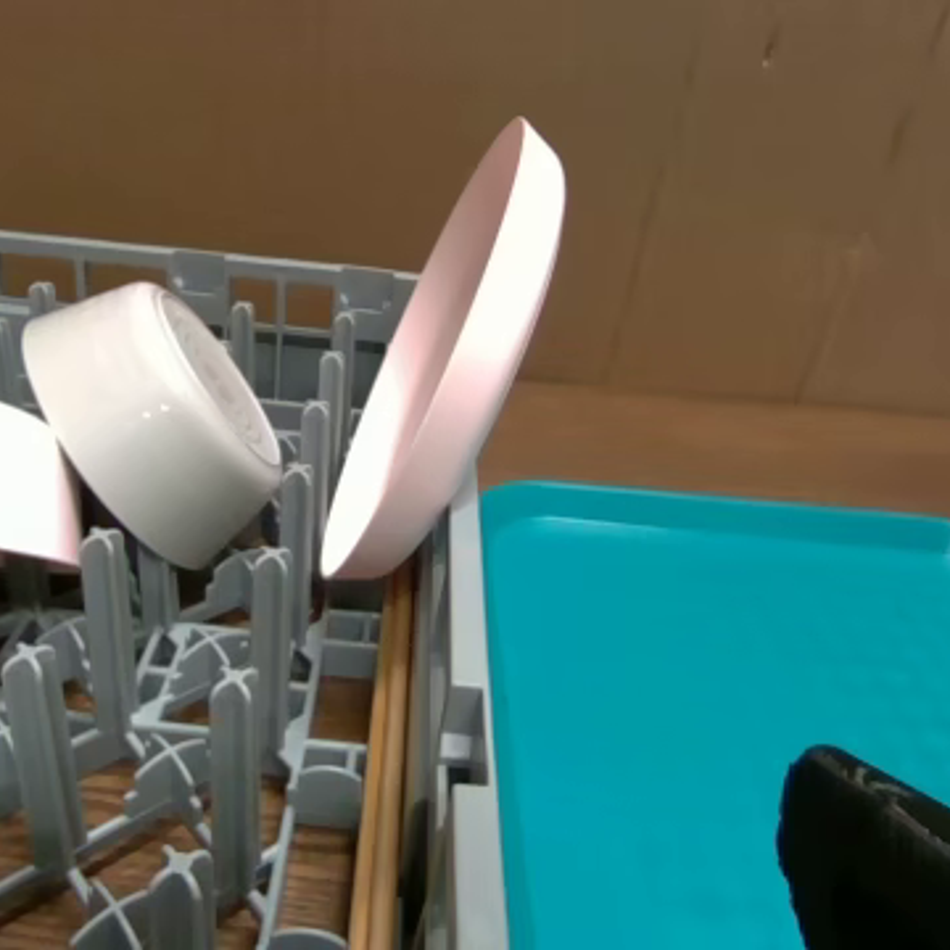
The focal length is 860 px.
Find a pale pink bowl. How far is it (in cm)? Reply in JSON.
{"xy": [521, 207], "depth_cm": 24.9}
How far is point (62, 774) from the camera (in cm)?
23.1
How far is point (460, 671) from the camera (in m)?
0.20
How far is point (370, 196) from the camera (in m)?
0.56
